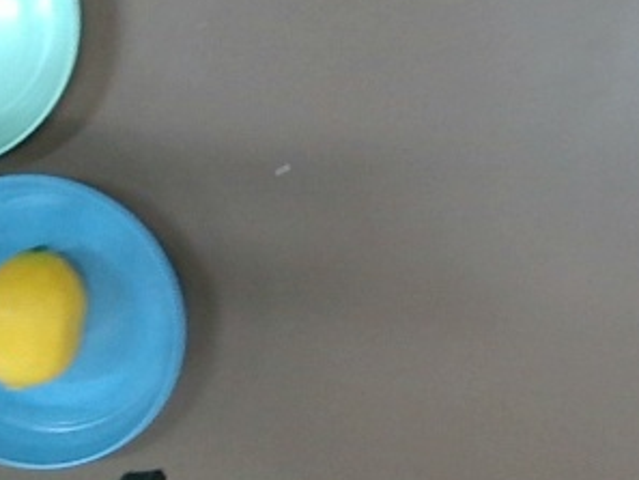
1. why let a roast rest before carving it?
Resting lets the juices settle back into the meat, so less runs out when you cut it.
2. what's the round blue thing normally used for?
Serving or holding food.
3. What depth would a depth sensor at the camera report for pixel column 82, row 360, in cm? No need to be exact.
62
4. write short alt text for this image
A yellow fruit on a blue dish at the left of a plain grey-brown surface, with part of a pale green dish above it.
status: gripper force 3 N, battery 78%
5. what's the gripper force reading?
The gripper force is 3 N.
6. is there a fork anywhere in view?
No, there's no fork in view.
